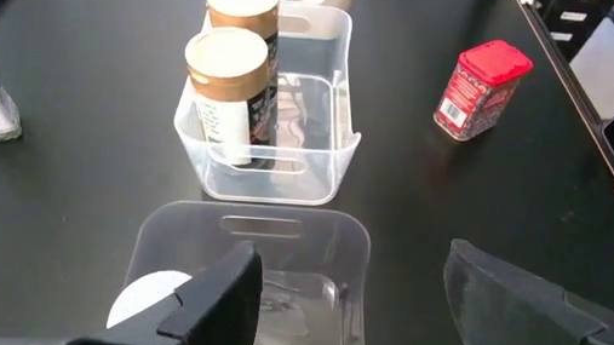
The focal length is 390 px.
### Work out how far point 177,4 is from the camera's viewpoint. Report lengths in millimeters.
547 mm

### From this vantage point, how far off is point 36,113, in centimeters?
40.3 cm

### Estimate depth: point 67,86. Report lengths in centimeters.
43.1 cm

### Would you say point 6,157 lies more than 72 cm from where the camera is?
no

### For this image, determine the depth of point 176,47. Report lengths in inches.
19.2 in

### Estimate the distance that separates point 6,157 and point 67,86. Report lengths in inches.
4.1 in

